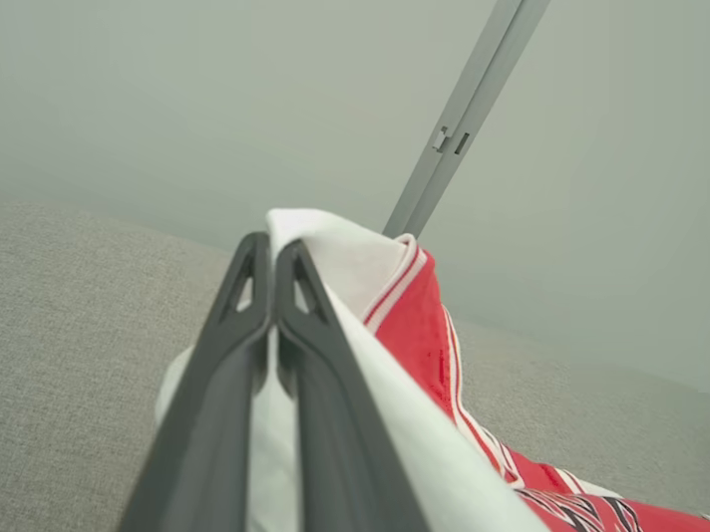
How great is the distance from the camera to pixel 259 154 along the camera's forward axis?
2.233 ft

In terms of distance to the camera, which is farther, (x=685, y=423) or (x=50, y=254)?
(x=685, y=423)

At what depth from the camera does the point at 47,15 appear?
534mm

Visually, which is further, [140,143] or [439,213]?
[439,213]

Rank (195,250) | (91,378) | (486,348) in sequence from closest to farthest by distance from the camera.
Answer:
(91,378), (195,250), (486,348)

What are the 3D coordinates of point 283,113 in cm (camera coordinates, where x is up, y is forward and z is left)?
(21.2, 65.6, 9.6)

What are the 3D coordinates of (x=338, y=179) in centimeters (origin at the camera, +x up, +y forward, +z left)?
(12.8, 72.1, 2.4)

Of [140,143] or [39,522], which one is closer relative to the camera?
[39,522]

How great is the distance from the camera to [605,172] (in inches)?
31.51

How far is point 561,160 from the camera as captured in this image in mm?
778

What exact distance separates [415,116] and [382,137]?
53 millimetres

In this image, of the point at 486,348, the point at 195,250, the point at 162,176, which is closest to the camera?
the point at 195,250

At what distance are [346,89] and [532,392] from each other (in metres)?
0.427

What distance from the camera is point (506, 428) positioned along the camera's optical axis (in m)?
0.392

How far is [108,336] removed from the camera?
0.941 ft

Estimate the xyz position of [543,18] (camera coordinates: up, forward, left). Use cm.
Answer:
(32.4, 66.5, -24.4)

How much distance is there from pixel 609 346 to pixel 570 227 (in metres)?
0.277

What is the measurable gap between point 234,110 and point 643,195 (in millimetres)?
634

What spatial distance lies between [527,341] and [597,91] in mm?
392

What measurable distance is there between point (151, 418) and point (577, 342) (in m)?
0.874

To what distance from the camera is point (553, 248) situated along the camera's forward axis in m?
0.859

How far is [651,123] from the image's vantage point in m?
0.769

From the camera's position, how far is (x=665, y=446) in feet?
1.580
